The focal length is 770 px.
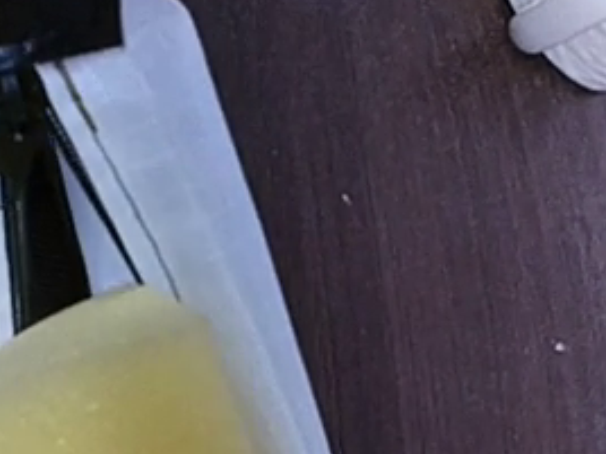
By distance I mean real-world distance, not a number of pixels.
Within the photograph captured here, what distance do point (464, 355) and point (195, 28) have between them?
0.14 meters

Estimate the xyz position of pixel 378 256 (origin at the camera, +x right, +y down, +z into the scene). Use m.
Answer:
(0.025, 0.009, 0.251)

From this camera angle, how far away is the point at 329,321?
235mm

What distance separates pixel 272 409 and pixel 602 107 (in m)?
0.23

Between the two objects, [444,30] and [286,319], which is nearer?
[286,319]

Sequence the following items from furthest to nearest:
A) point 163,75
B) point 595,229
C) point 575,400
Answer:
point 595,229 → point 575,400 → point 163,75

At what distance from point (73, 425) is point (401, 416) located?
0.634ft

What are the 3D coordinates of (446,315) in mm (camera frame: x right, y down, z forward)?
(50, 30, 262)

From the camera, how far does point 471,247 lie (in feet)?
0.90

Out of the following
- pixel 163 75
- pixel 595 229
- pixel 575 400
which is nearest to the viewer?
pixel 163 75

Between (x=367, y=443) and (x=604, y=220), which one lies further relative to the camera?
(x=604, y=220)

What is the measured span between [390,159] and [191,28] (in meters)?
0.08

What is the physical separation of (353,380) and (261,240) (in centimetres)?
5.2

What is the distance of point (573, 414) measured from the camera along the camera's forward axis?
0.951 feet

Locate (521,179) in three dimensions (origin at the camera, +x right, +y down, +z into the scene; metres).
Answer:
(0.087, -0.020, 0.300)

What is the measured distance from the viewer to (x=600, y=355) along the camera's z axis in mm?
307

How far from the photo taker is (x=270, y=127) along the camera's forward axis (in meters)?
0.24

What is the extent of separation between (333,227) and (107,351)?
18.1 centimetres

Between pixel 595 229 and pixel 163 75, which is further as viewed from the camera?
pixel 595 229

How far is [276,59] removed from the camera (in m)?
0.25

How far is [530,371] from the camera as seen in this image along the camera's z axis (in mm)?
280

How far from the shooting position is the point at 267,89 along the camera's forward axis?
24.1 centimetres

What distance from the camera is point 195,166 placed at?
0.22 metres
